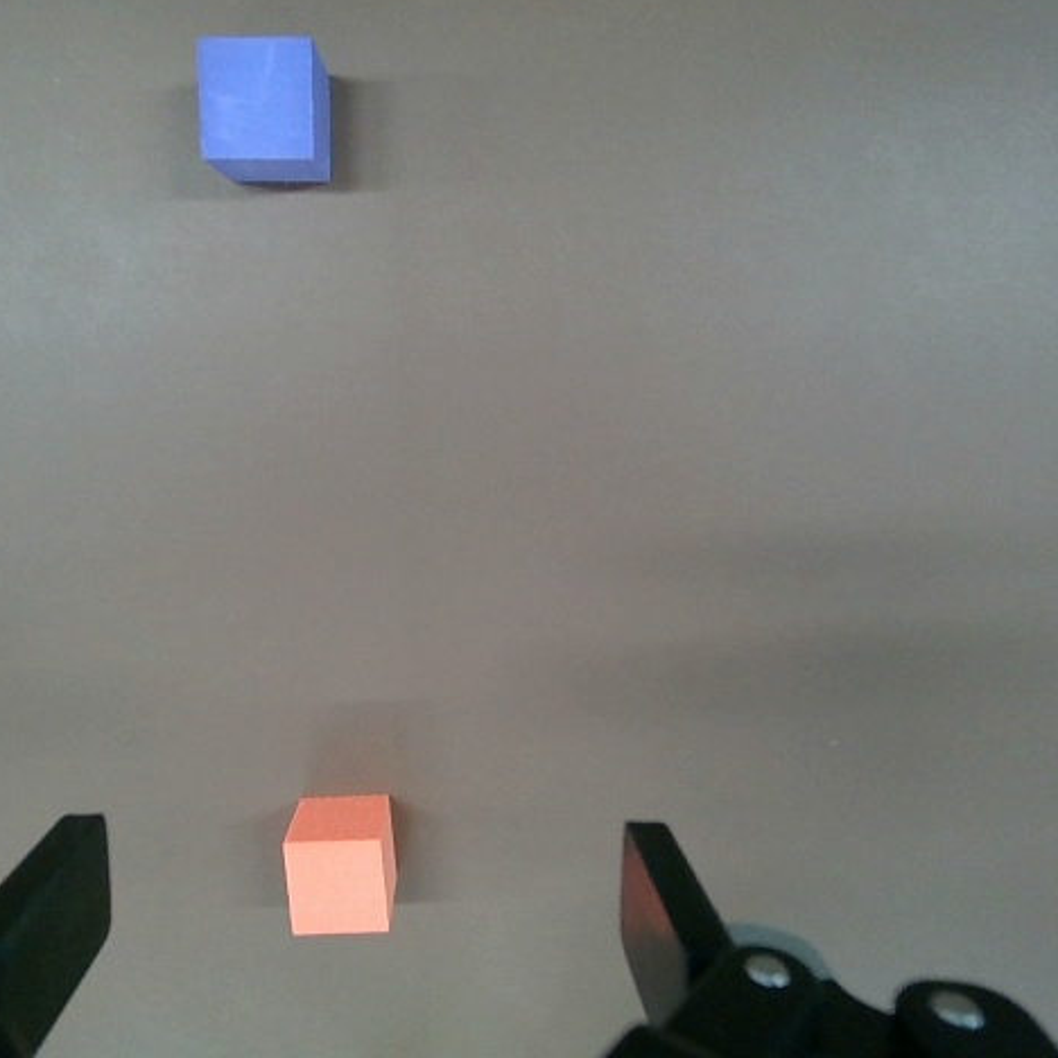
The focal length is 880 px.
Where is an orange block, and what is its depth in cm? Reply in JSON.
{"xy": [340, 862], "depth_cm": 52.9}
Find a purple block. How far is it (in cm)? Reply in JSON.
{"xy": [261, 105], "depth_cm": 44.7}
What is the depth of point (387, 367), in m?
0.529
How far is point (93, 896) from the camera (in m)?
0.146
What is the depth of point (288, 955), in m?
0.606
